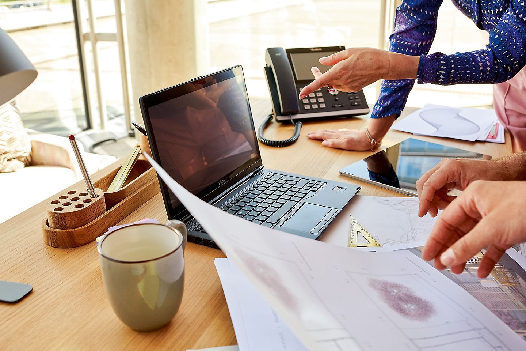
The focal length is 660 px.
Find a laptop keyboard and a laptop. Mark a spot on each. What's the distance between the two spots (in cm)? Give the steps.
Laptop keyboard: pixel (270, 199), depth ≈ 102.0 cm
Laptop: pixel (231, 160), depth ≈ 104.6 cm
Gap across the image ≈ 8.6 cm
Depth gap = 104.6 - 102.0 = 2.6 cm
Total distance = √(gap across the image² + depth gap²) = √(8.6² + 2.6²) = 9.0 cm
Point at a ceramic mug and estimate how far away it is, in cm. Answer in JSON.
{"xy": [144, 273], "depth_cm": 72.8}
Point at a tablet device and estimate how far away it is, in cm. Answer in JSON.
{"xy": [404, 165], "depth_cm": 116.7}
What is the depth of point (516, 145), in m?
1.293
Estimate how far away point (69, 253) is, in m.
0.895
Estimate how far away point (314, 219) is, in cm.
96.0
